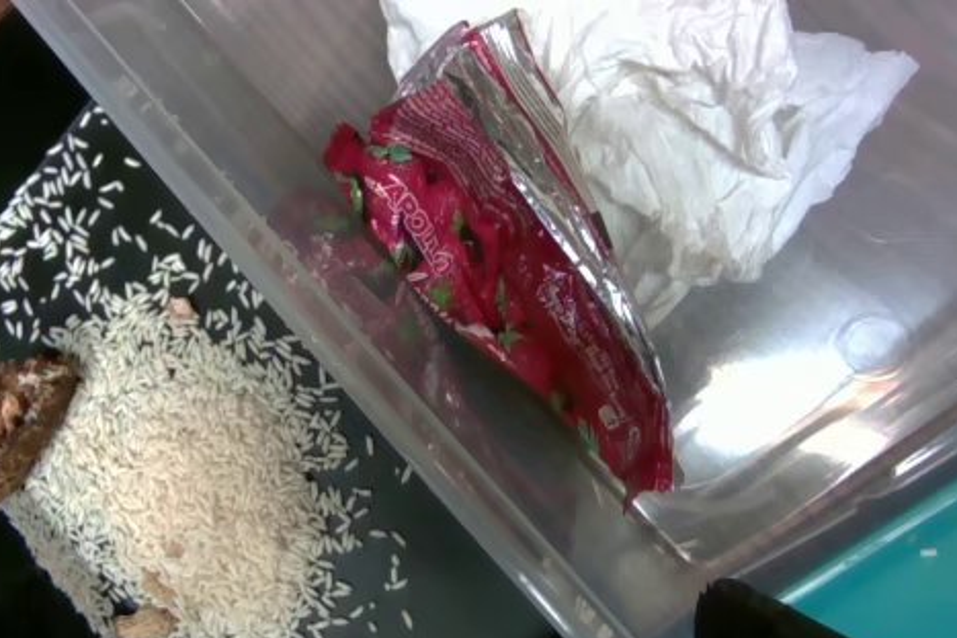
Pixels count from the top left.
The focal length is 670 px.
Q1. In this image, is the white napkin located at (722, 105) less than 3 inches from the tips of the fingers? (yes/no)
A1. No

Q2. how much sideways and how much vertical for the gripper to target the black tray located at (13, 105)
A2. 5.0 inches to the left and 2.1 inches up

